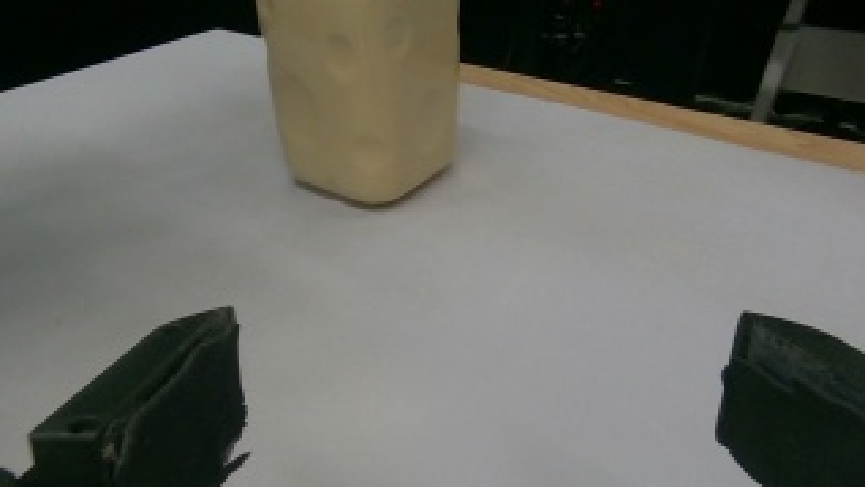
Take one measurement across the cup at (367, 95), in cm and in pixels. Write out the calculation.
Physical size ≈ 9.8 cm
Endpoints: (273, 95), (458, 95)
Apparent size = 458 − 273 = 185 px
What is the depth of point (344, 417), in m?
0.213
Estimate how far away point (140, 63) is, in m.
0.548
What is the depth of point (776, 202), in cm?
32.0
